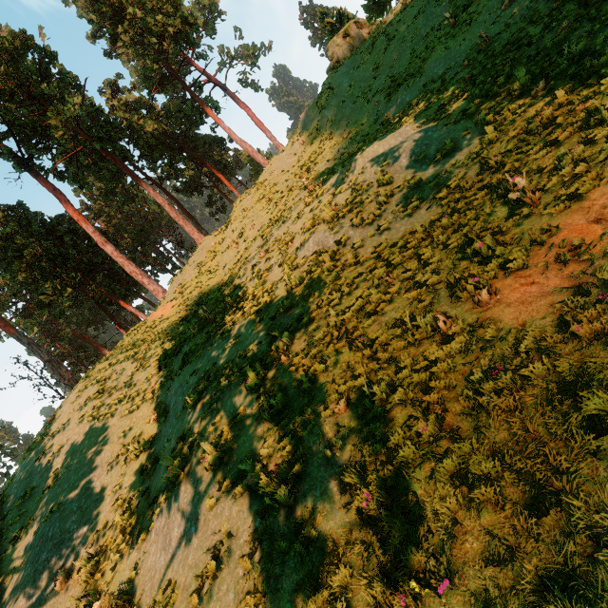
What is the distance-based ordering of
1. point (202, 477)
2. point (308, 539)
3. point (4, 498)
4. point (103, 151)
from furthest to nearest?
point (103, 151), point (4, 498), point (202, 477), point (308, 539)

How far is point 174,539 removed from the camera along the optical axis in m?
6.64

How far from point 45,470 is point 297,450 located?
13.9m

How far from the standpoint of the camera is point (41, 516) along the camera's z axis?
11.0 meters

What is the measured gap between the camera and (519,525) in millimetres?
2949

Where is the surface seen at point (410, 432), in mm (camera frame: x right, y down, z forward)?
(1556, 1874, 4426)

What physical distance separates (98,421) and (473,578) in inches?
593

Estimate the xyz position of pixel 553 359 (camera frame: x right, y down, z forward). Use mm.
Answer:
(3143, 701, 3832)

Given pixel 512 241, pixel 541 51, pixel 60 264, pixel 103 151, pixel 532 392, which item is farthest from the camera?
pixel 60 264

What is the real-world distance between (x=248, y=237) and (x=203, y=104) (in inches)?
906

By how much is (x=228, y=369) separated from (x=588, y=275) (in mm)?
8165

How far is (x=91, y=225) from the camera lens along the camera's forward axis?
91.2 feet

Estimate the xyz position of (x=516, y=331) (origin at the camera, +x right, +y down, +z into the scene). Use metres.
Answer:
(3.12, 0.40, 4.47)

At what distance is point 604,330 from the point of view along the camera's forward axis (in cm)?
356

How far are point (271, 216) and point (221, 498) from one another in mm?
17708

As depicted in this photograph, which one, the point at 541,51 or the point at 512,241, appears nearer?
the point at 512,241

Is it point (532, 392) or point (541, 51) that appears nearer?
point (532, 392)

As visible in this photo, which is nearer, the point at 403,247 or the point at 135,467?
the point at 403,247

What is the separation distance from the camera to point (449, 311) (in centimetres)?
577

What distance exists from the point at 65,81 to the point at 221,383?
107ft

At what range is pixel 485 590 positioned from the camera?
281 cm

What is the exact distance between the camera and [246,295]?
12.6 meters

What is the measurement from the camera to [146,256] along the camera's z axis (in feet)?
178
